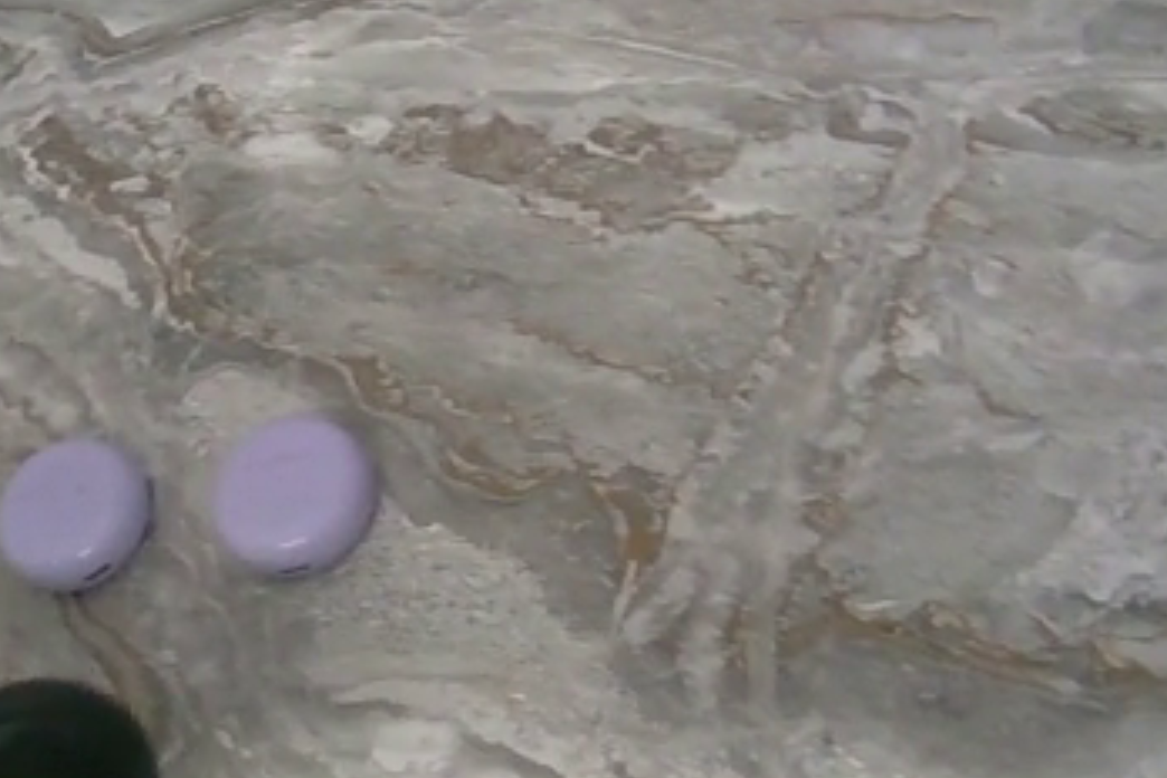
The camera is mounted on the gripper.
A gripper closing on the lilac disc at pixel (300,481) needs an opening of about 4.7 centimeters.
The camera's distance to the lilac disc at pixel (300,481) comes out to 38.0 centimeters.
